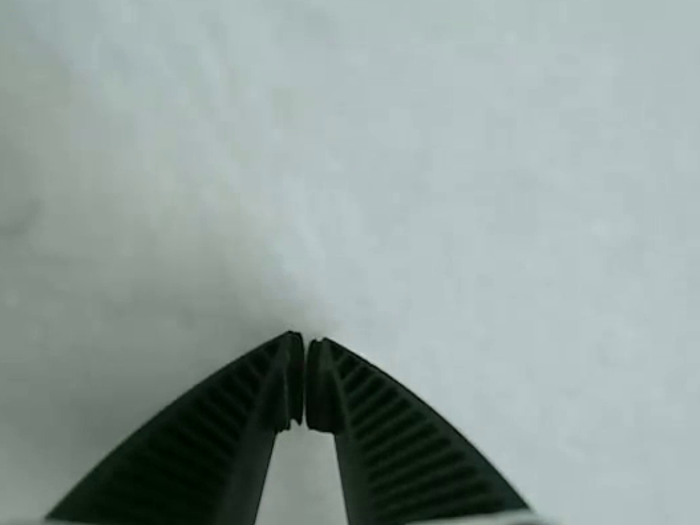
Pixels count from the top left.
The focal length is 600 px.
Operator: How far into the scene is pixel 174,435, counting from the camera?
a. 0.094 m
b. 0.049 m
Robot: a
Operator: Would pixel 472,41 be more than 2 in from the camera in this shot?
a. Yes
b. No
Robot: a
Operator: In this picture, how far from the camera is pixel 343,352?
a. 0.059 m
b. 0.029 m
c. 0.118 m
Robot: c
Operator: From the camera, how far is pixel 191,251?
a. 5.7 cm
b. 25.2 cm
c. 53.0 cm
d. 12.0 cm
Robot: d
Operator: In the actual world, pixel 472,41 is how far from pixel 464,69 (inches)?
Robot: 0.2 in
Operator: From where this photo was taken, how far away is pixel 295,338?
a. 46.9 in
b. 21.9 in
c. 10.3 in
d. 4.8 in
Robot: d
